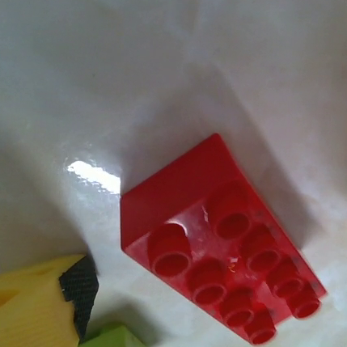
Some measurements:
With depth held fixed, what translation aligns the gripper with the red lego near (224, 270) (cm)?

Left 0.0 centimetres; up 1.1 centimetres

